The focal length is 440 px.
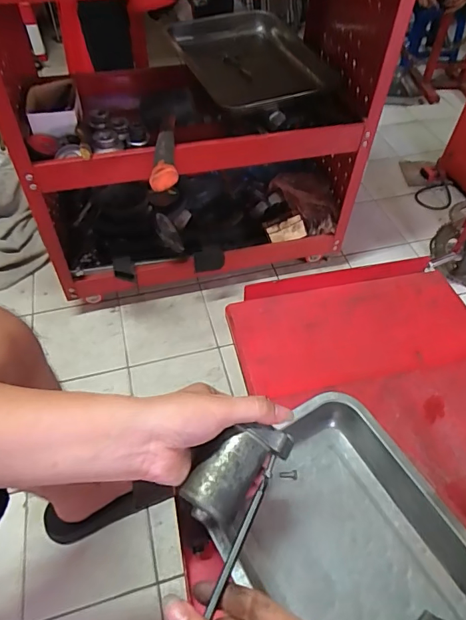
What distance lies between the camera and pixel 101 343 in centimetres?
99.5

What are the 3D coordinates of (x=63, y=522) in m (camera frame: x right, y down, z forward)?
(-0.264, 0.330, 0.724)

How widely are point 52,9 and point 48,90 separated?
1.40 metres

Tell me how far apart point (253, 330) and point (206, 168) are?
0.37 metres

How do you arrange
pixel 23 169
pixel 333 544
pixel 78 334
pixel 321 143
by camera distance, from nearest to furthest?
pixel 333 544 → pixel 23 169 → pixel 321 143 → pixel 78 334

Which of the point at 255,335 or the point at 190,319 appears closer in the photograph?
the point at 255,335

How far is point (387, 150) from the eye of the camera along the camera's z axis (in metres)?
1.45

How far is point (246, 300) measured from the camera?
0.67 m

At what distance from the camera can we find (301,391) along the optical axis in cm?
56.8

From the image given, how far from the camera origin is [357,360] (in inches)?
23.52

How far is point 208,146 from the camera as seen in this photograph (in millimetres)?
788

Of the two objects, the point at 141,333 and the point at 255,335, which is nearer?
the point at 255,335

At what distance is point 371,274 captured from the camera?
703 mm

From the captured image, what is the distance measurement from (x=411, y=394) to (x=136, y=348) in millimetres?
614

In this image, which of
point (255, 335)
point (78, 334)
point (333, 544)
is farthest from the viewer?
point (78, 334)

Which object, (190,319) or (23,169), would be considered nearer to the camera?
(23,169)

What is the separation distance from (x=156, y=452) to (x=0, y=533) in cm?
58.5

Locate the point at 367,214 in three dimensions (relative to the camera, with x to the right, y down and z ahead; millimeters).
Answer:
(397, -283, 1258)

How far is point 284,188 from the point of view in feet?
3.37

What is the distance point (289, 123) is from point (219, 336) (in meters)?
0.48

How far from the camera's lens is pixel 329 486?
494mm

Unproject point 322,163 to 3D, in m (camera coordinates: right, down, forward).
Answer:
(0.225, -0.368, 1.061)

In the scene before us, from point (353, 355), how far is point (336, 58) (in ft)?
2.44
